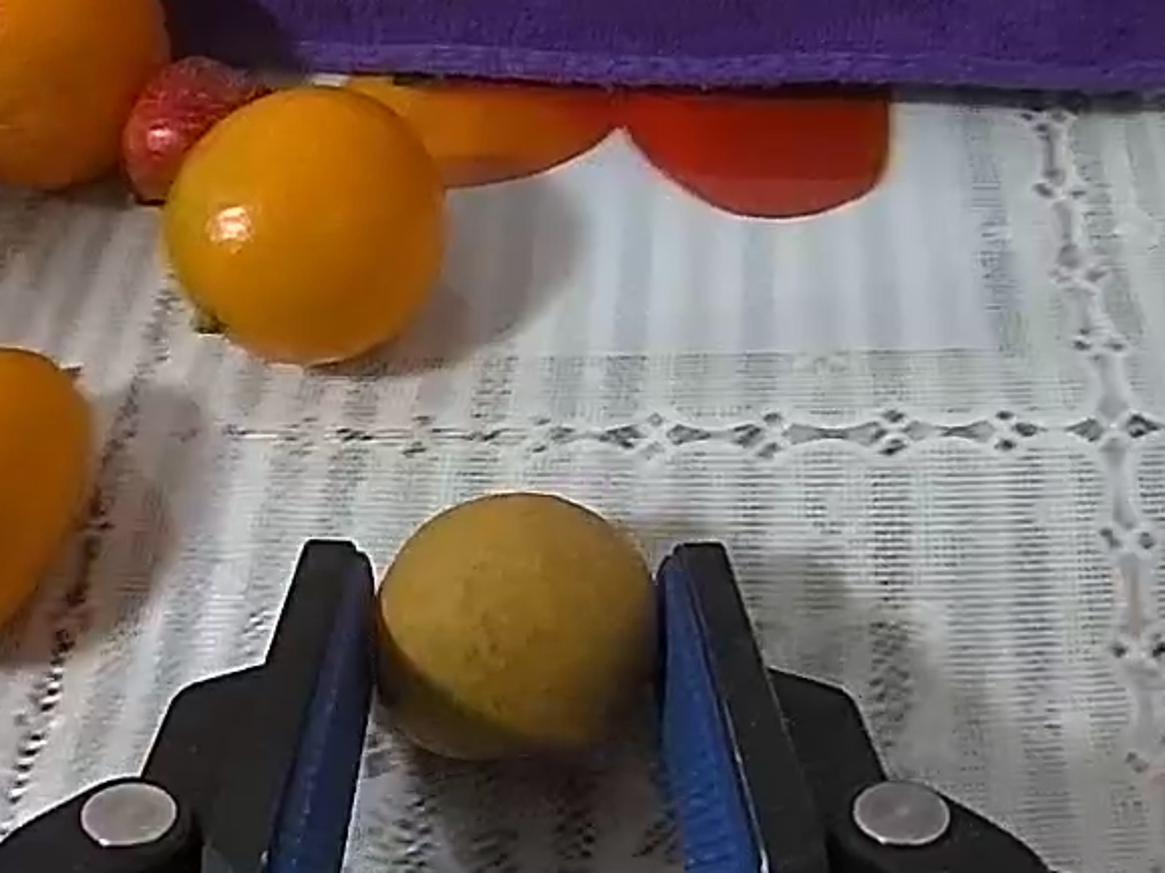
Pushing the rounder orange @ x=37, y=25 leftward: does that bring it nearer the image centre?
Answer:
no
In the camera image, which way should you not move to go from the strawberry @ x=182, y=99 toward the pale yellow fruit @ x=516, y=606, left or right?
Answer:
left
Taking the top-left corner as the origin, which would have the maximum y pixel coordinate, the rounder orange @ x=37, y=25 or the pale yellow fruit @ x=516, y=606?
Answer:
the pale yellow fruit
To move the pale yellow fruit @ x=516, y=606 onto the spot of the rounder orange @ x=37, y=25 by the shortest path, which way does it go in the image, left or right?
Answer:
left
